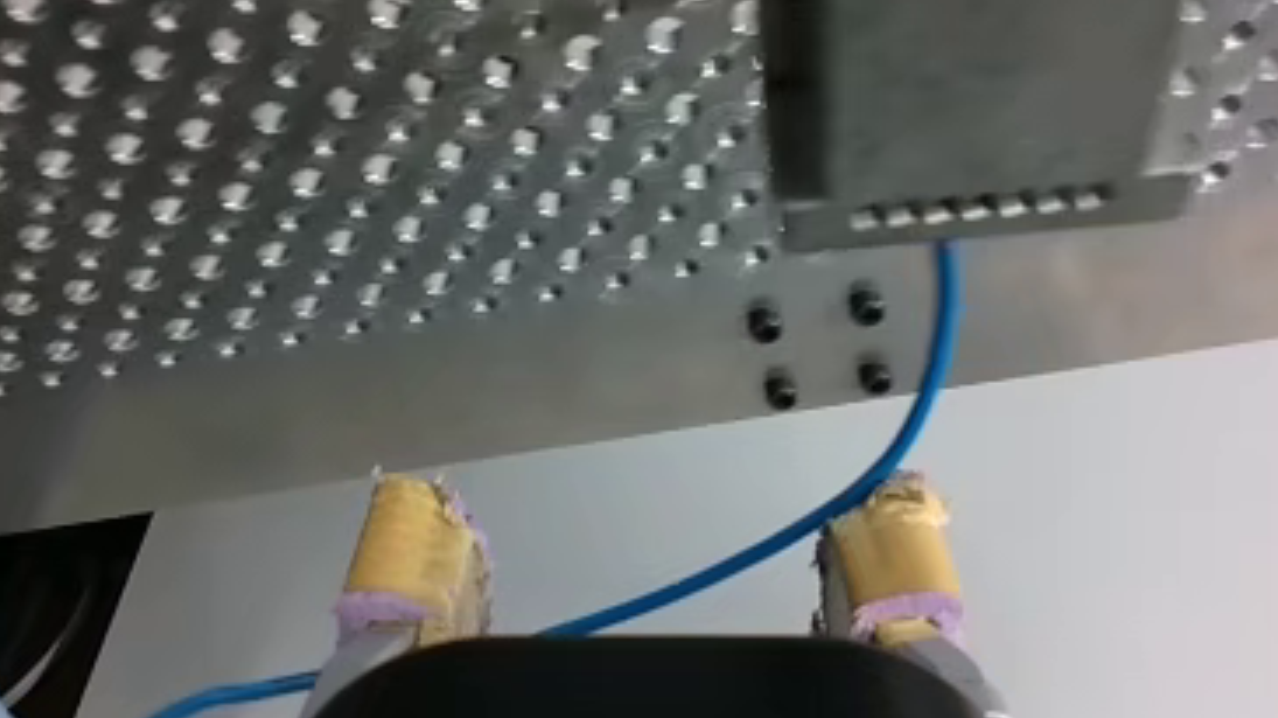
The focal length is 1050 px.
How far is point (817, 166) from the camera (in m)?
0.114
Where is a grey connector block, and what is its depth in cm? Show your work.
Location: (968, 29)
Opposite edges: (768, 85), (1170, 56)
Size in pixels = sqrt((1170 - 768)^2 + (85 - 56)^2) = 403 px
Real size: about 4.1 cm
Distance = focal length * real size / size in pixels = 1050 * 4.1 / 403 = 10.7 cm
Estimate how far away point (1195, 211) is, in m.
0.276
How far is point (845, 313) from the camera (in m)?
0.303
